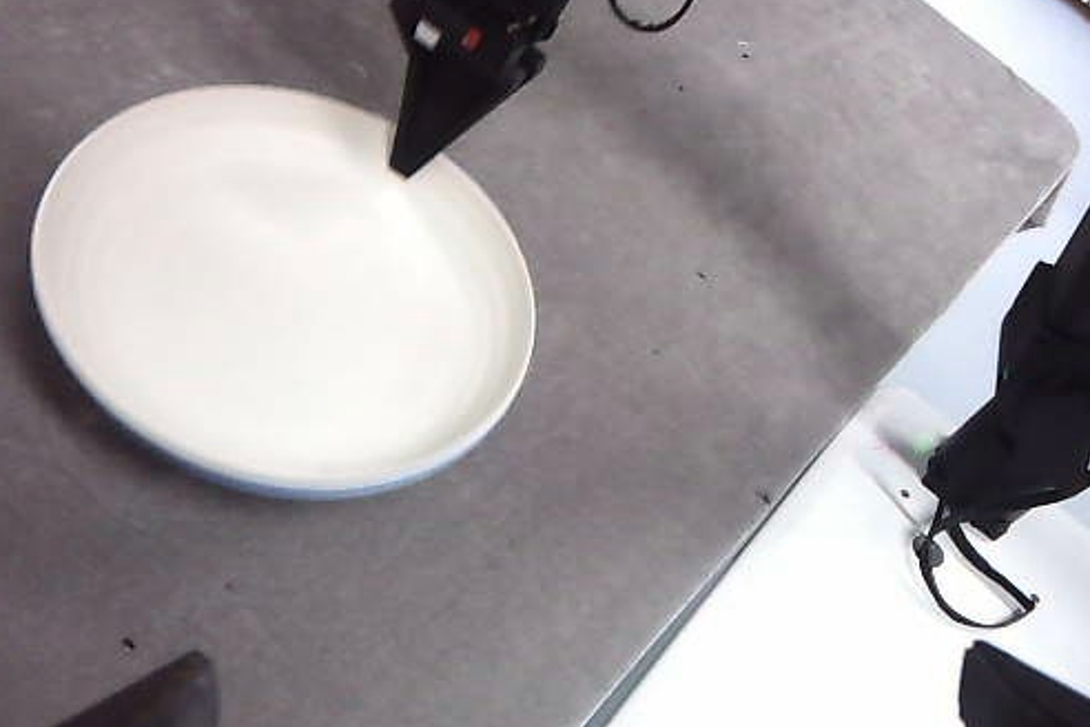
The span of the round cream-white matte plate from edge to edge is 0.225 m.
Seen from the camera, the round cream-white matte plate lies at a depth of 0.488 m.
